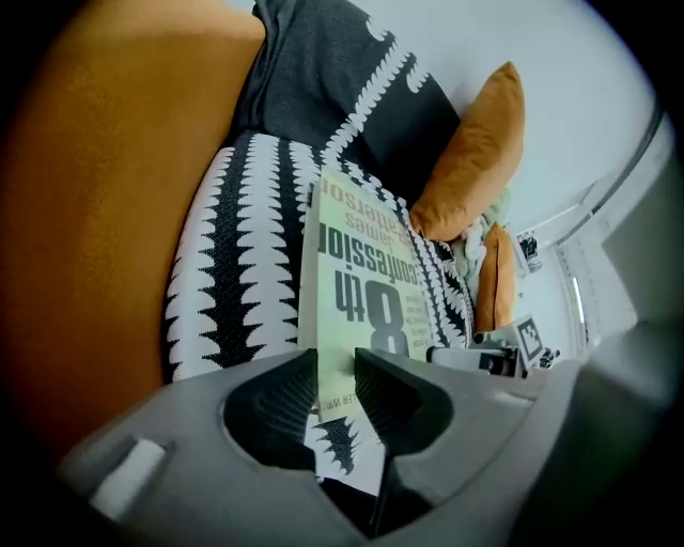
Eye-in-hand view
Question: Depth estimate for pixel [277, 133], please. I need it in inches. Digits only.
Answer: 9.4

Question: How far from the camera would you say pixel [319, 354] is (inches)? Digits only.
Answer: 4.2

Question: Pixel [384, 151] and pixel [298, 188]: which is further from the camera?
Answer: pixel [384, 151]

